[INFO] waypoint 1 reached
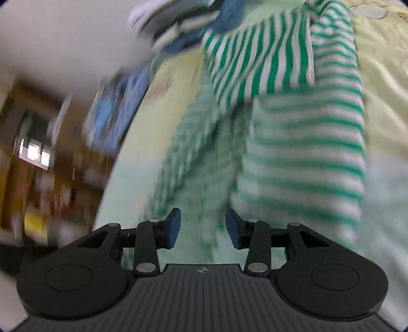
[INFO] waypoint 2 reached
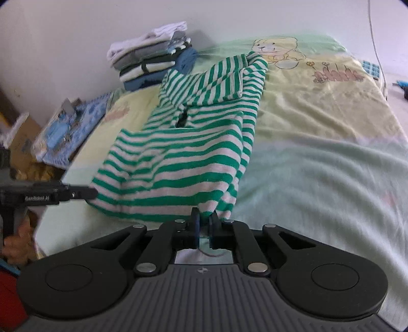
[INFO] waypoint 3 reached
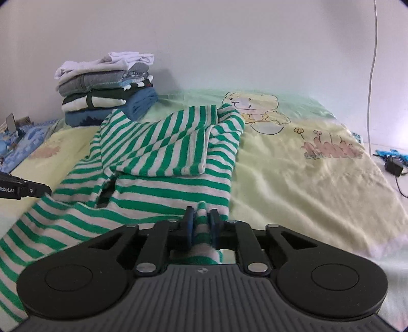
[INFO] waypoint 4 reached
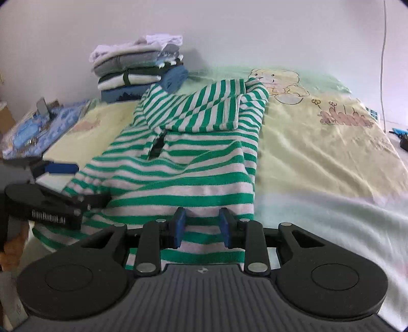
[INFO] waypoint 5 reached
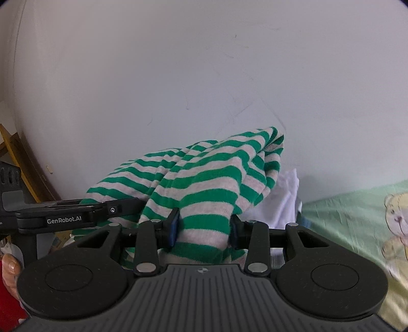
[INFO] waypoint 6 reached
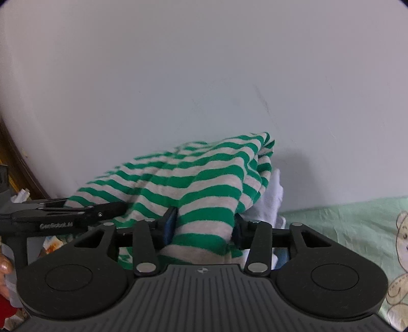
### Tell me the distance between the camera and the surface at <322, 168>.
About 28.0cm.

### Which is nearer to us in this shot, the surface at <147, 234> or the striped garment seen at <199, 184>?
The surface at <147, 234>.

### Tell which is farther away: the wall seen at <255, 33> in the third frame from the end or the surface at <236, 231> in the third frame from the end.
The wall seen at <255, 33> in the third frame from the end.

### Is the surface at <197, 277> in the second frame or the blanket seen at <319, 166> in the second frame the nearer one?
The surface at <197, 277> in the second frame.

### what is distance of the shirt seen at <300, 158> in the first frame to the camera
About 15.3cm.

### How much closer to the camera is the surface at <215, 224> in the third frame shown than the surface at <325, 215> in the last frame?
19.8cm.

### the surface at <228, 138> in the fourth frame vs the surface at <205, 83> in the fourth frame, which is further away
The surface at <205, 83> in the fourth frame.

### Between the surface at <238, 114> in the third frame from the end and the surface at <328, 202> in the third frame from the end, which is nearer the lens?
The surface at <328, 202> in the third frame from the end.

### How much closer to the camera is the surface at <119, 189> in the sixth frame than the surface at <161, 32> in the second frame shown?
23.4cm.

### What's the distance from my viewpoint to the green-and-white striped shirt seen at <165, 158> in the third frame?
About 21.9cm.

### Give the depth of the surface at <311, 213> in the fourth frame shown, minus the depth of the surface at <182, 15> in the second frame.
-37.5cm.

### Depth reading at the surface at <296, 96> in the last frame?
About 23.1cm.

